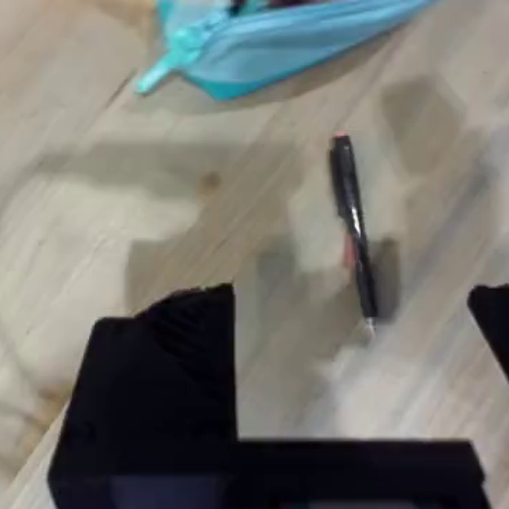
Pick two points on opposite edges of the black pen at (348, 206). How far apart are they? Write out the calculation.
Actual size ≈ 13.6 cm
Opposite edges: (337, 133), (368, 326)
Size in the image = √((368 - 337)² + (326 - 133)²) = 195 px
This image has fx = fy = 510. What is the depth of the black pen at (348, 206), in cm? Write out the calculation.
Depth = focal length · actual size / size in the image = 510 · 13.6 / 195 = 35.6 cm
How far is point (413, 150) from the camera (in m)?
0.368
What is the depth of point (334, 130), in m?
0.359
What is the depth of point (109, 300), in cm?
34.3
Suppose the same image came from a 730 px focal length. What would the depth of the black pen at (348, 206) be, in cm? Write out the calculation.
Depth = focal length · actual size / size in the image = 730 · 13.6 / 195 = 50.9 cm
